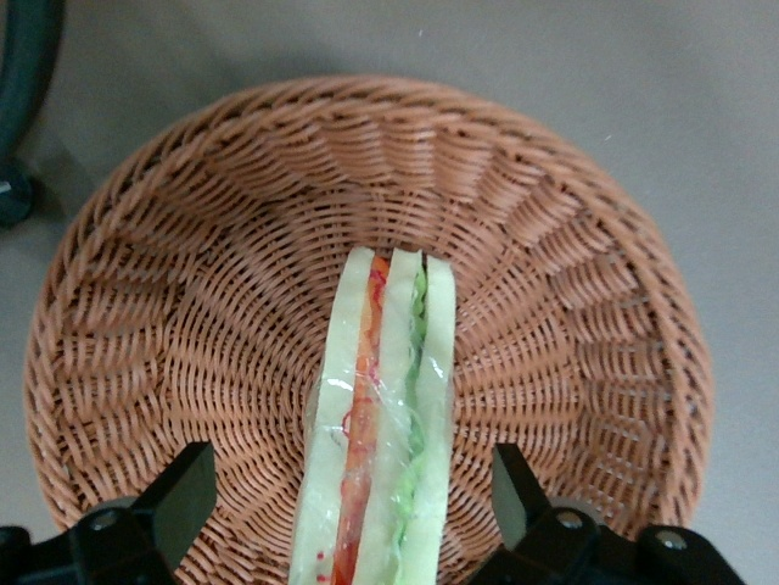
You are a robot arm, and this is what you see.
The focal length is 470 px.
the sandwich near (380, 427) relative offset (hand frame): Right 0.8 centimeters, up 0.7 centimeters and forward 0.3 centimeters.
